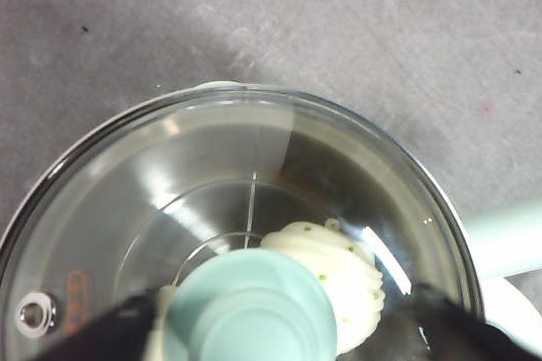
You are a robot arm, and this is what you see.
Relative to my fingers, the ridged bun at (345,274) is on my right.
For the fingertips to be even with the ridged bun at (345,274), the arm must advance 0.04 m.
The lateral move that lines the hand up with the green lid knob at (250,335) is 0.01 m to the left.
